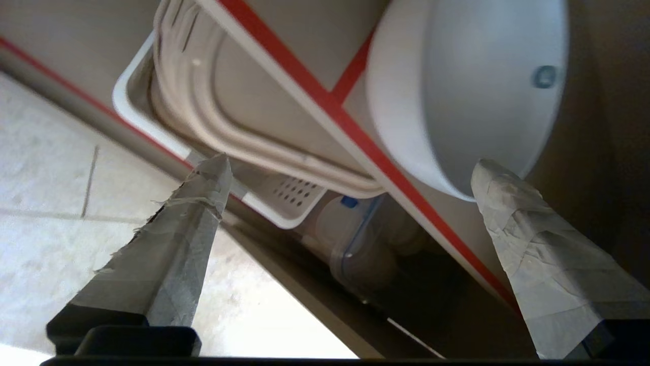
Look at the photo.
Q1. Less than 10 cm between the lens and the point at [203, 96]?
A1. nope

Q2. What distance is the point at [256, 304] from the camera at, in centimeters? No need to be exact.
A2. 74 cm

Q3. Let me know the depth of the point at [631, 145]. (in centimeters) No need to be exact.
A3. 41 cm

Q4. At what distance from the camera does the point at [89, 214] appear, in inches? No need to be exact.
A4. 21 in

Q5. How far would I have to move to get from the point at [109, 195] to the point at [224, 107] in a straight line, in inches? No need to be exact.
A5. 17 in

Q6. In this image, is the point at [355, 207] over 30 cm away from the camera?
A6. yep

